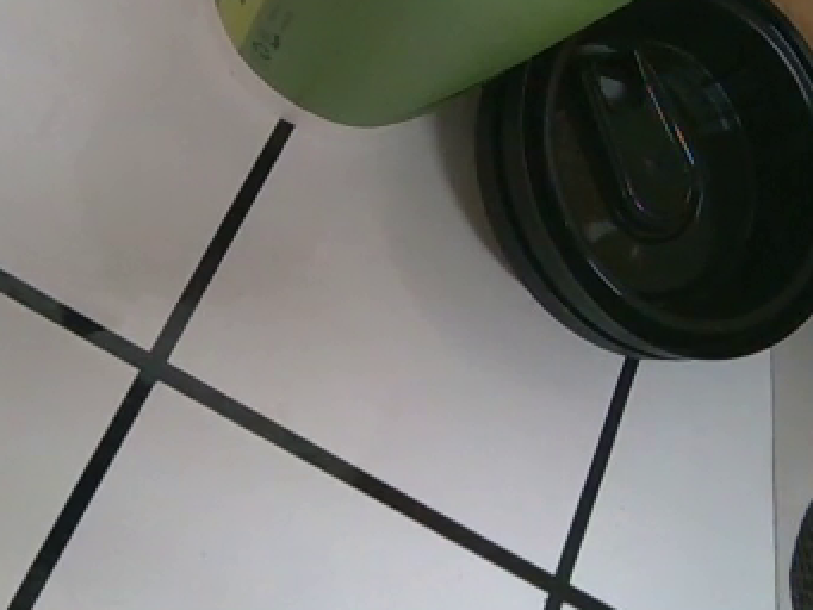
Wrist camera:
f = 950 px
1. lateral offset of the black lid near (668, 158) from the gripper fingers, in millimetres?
right: 78 millimetres
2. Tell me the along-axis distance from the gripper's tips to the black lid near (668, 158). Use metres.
0.134 metres
